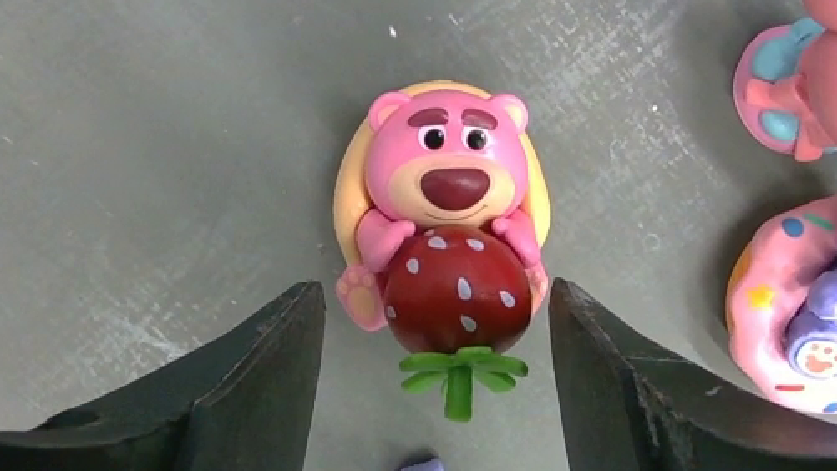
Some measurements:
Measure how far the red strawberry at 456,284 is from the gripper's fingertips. 25 millimetres
